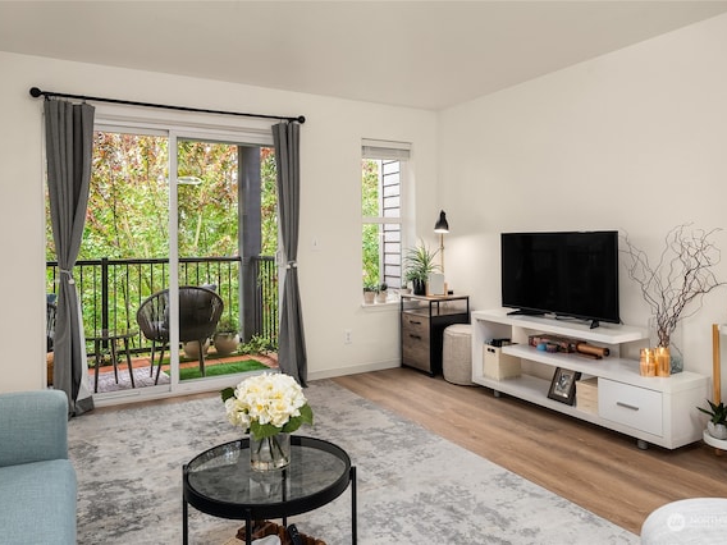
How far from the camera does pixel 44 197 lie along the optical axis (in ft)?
12.3

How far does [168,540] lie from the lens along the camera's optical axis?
7.10ft

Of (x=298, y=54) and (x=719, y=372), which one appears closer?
(x=719, y=372)

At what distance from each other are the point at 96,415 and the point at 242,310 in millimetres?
1395

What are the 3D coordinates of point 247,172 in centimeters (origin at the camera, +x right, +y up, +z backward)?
(-101, 87, -462)

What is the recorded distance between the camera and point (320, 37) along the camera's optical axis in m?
3.43

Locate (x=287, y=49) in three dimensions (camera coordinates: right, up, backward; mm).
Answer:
(-523, 1530, -3640)

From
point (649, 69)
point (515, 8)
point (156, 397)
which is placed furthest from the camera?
point (156, 397)

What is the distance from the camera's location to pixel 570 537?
219 cm

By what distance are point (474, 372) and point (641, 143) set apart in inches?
83.0

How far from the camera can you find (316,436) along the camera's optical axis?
3330 millimetres

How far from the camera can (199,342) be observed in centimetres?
447

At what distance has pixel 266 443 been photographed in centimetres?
191

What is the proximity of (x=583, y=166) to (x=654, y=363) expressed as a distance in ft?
5.16

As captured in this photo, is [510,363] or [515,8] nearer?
[515,8]

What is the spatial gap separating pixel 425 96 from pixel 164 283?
2833 millimetres

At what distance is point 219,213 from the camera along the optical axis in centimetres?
448

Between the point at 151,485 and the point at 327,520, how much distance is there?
977 mm

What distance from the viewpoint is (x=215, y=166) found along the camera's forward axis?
448 centimetres

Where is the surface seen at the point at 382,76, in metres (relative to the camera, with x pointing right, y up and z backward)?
(0.15, 1.57, -4.26)

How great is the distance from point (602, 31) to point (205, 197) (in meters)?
3.14

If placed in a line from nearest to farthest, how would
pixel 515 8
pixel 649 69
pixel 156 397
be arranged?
pixel 515 8
pixel 649 69
pixel 156 397

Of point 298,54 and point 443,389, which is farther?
point 443,389
